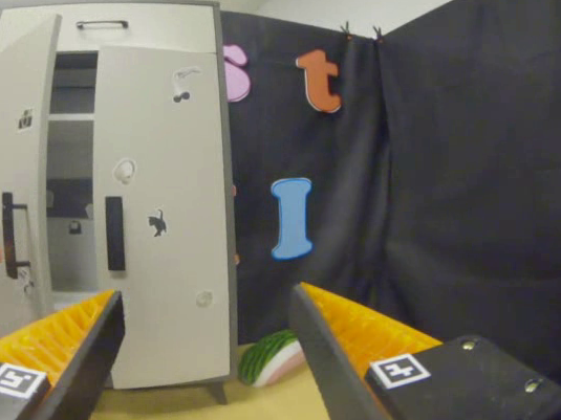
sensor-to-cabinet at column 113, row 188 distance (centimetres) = 55.3
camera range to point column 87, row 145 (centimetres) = 75.1
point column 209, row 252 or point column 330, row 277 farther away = point column 330, row 277
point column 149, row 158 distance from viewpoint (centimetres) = 58.1
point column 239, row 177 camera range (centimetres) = 104.7
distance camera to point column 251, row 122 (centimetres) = 105.6
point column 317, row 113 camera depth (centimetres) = 117.2
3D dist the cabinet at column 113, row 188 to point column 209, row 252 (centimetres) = 22.8
